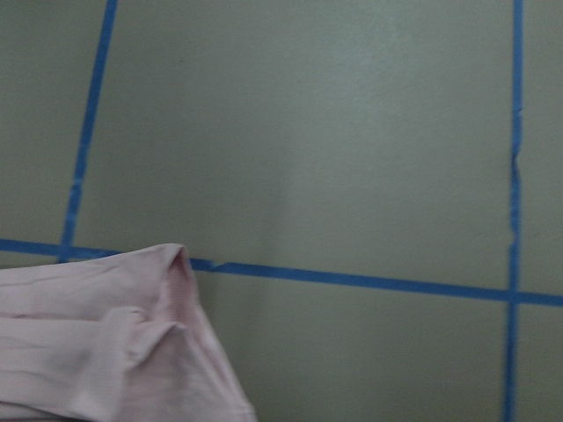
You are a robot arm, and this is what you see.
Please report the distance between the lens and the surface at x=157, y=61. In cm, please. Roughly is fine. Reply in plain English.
Relative to the camera, the surface at x=157, y=61 sits at a depth of 38 cm.
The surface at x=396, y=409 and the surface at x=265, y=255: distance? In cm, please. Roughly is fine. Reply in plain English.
A string stretched from the surface at x=396, y=409 to the surface at x=265, y=255 would measure 17 cm.
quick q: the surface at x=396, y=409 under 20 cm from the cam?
no
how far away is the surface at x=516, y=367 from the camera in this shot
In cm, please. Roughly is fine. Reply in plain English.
The camera is separated from the surface at x=516, y=367 by 35 cm.
